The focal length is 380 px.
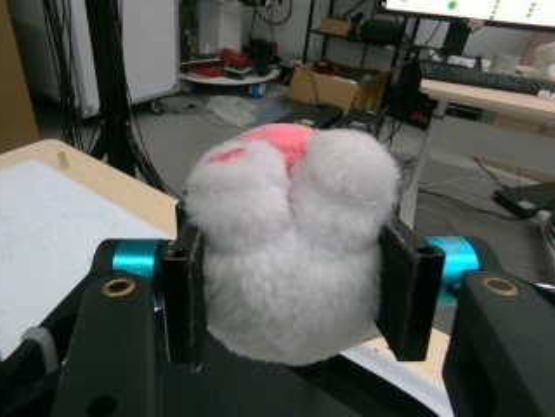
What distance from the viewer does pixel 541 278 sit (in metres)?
1.515

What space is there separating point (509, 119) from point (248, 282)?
2059 millimetres

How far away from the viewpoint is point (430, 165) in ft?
7.289

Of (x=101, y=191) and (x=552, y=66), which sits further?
(x=552, y=66)

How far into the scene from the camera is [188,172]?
74.29 inches

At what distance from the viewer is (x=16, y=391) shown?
0.174 feet

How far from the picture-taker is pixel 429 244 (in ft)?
0.271

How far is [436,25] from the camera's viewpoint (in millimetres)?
2576

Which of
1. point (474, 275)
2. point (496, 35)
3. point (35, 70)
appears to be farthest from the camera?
point (496, 35)

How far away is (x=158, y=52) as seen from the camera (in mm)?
2327

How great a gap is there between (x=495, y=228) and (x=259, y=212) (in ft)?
6.399

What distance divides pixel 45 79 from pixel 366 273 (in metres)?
2.462

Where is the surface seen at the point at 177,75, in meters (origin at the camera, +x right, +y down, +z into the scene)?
(-0.688, -0.914, 2.540)

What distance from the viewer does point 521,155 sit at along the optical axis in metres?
1.613

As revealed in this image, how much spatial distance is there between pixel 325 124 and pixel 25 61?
177.0 centimetres

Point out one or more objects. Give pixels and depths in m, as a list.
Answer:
- plush toy (293, 226): 0.089 m

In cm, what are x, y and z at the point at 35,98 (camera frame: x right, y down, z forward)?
(-148.7, -67.9, 218.4)

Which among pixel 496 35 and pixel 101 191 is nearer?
pixel 101 191
